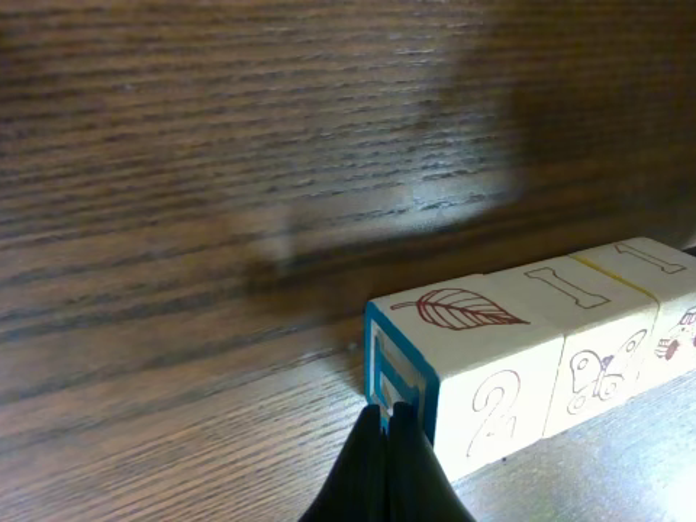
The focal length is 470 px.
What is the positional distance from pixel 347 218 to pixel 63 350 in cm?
5.5

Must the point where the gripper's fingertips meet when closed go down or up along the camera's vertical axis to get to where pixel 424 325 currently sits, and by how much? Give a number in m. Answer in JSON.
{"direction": "up", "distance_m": 0.021}

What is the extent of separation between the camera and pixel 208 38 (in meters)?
0.074

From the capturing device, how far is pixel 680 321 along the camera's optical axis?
0.107 m

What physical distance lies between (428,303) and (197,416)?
2.11 inches

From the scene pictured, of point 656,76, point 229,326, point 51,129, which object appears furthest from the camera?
point 656,76

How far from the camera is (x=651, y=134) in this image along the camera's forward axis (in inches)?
4.84

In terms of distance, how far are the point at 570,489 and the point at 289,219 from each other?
0.570 ft

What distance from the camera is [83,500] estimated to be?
0.097 meters

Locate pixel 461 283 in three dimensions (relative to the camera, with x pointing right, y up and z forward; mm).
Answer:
(27, -5, 110)

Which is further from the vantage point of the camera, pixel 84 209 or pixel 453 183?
pixel 453 183

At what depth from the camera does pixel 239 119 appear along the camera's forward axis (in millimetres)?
81

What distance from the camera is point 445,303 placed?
102 mm

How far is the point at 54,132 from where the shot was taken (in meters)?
0.071

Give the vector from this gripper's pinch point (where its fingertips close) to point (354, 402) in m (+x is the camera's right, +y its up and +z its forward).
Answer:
(-0.006, -0.001, 0.022)

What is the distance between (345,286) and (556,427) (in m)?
0.057

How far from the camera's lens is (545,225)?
0.119 metres

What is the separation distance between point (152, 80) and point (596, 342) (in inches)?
3.78

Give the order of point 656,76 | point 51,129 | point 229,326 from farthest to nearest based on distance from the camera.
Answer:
point 656,76 > point 229,326 > point 51,129

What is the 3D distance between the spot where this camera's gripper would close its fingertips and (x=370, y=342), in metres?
0.019

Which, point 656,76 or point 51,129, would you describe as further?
point 656,76

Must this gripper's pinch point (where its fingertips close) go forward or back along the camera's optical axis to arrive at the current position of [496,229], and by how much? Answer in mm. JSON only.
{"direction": "forward", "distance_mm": 18}

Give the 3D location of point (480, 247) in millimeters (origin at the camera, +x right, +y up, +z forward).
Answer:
(33, 3, 113)

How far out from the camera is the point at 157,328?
8.9cm

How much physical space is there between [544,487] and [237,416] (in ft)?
0.442

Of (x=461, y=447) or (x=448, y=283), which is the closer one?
(x=461, y=447)

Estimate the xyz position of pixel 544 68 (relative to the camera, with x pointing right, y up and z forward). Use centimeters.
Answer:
(4.4, 4.3, 10.0)
